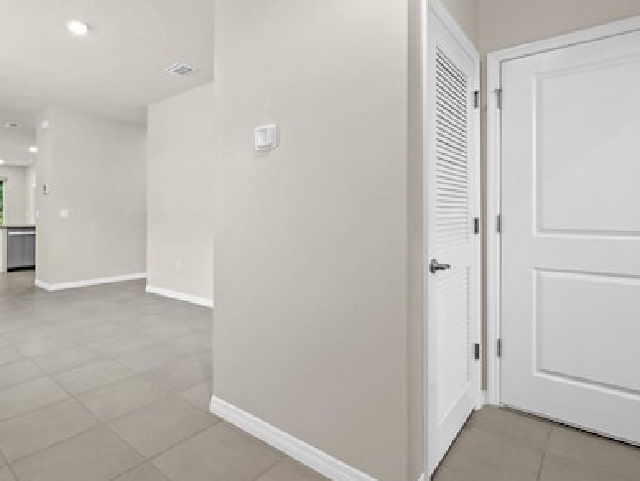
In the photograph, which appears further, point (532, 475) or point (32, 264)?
point (32, 264)

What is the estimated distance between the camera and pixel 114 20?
9.72 ft

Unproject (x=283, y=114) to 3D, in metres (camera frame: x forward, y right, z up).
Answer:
(1.80, -0.18, 0.58)

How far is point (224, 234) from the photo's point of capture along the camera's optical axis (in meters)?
2.07

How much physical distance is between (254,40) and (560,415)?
249cm

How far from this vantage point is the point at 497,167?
2346 millimetres

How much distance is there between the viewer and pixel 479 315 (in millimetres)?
2386

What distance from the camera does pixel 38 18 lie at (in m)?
2.83

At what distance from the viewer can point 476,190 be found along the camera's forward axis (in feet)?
7.66

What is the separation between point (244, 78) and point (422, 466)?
191 cm

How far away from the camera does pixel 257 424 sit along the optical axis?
1960mm

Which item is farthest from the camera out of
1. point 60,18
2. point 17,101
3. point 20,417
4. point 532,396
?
point 17,101

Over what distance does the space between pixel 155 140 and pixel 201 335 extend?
3160 millimetres

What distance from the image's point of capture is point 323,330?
1722 mm

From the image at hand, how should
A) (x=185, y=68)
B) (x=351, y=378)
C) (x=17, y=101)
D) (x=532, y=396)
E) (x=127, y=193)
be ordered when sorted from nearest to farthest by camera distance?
(x=351, y=378) < (x=532, y=396) < (x=185, y=68) < (x=17, y=101) < (x=127, y=193)

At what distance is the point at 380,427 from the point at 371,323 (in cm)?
40

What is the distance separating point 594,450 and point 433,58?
195 cm

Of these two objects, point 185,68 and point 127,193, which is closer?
point 185,68

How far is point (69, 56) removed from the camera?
3577 millimetres

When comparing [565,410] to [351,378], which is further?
[565,410]

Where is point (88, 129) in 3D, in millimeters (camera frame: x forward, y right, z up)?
(5664, -3657, 1748)

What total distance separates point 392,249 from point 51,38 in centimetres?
364

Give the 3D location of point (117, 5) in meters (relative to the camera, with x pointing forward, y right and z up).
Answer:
(2.76, -1.55, 1.79)
